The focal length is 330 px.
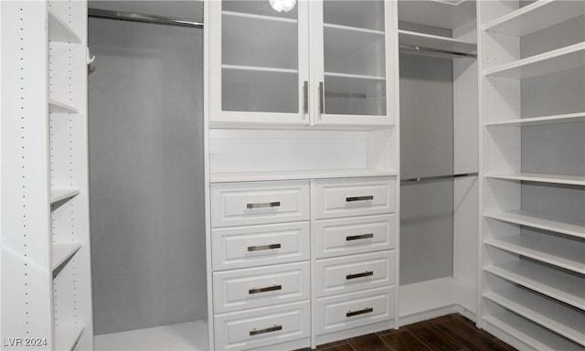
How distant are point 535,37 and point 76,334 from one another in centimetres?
297

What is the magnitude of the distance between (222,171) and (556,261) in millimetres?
1858

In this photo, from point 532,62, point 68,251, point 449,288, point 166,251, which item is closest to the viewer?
point 68,251

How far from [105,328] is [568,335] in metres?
2.49

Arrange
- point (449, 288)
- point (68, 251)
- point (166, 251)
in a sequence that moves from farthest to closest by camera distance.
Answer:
point (449, 288) → point (166, 251) → point (68, 251)

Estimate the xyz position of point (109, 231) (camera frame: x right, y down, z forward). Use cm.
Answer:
(-109, 34, 195)

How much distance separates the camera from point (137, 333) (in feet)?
6.49

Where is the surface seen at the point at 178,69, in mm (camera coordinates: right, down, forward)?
(-698, -654, 2010)

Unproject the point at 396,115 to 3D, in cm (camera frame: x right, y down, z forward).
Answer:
(64, -37, 201)

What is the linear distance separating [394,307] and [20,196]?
1.96 m

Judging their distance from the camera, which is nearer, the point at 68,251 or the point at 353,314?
the point at 68,251

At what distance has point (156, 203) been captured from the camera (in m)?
2.02

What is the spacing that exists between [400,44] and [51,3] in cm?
195

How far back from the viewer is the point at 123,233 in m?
1.98

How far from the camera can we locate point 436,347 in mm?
1875

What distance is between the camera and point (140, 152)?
1973mm

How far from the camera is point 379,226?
6.56 ft

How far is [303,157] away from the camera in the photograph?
2182mm

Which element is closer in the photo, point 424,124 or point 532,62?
point 532,62

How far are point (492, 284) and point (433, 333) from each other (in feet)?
1.59

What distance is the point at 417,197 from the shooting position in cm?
254

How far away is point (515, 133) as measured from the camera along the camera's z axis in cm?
215
